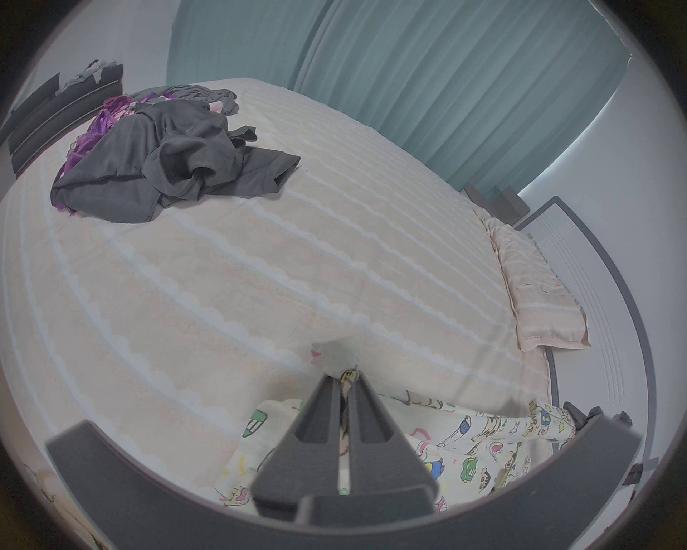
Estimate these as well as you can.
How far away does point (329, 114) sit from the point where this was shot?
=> 69.1 centimeters
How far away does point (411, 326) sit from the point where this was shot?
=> 25.4 centimeters
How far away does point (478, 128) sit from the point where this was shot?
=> 82.7 centimeters
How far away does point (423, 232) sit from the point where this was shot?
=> 41.7 centimeters
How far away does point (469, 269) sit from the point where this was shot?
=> 43.8 centimeters
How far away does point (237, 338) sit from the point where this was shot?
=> 15.8 centimeters
